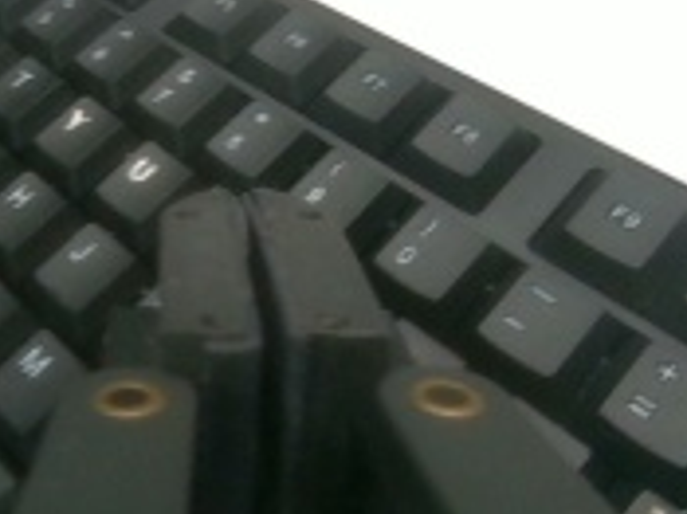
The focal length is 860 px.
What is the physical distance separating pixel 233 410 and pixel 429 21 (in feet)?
0.470

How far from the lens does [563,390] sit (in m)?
0.128

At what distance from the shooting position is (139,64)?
0.164 m

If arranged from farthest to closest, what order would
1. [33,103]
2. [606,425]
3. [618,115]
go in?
[618,115], [33,103], [606,425]

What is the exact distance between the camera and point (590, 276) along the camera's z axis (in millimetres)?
140

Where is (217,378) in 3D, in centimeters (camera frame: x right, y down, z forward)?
(-1.1, 1.0, 7.1)

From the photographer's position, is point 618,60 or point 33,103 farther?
point 618,60

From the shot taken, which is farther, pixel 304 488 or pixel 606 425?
pixel 606 425

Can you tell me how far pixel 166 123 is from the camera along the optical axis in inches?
6.13

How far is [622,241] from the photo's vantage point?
139 mm

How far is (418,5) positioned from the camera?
200 mm

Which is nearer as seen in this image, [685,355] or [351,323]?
[351,323]

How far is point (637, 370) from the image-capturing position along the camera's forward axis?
12.9 cm

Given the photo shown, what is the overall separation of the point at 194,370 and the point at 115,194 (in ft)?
0.276

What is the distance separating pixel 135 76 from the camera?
16.4cm

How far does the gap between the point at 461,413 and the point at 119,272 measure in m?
0.084

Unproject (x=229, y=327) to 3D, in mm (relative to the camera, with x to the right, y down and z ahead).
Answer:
(-10, 6, 73)

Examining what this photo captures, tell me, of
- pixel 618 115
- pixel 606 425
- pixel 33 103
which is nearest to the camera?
pixel 606 425

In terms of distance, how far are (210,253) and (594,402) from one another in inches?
2.62

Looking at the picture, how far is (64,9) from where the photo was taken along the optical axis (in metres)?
0.173

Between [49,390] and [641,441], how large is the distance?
8.4 centimetres

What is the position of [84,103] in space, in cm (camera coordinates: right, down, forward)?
(-5.0, -3.0, 15.9)

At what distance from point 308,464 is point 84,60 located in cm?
11.7
